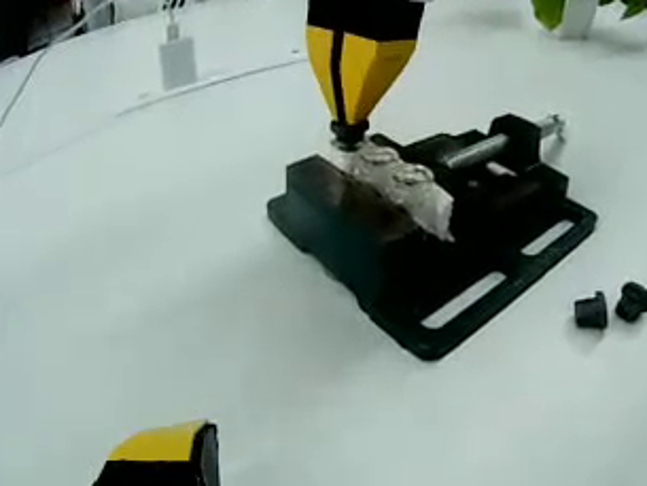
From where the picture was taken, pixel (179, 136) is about 355 millimetres away.
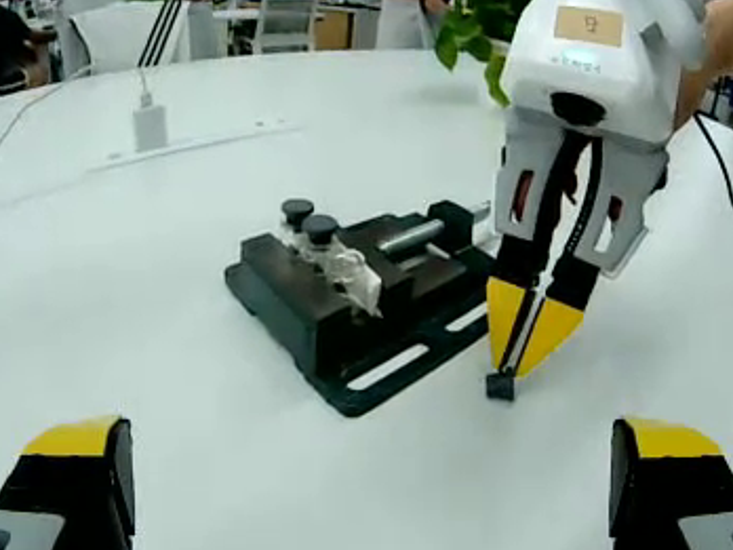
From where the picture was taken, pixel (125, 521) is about 79 millimetres away.
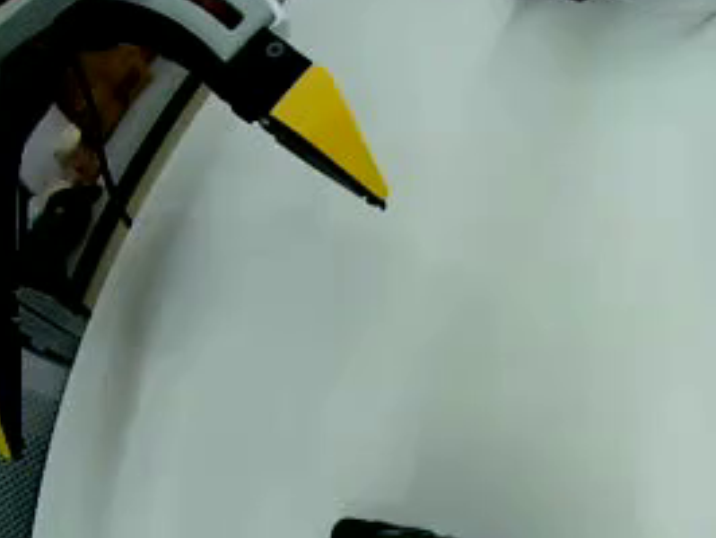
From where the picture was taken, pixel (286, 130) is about 172 millimetres away.
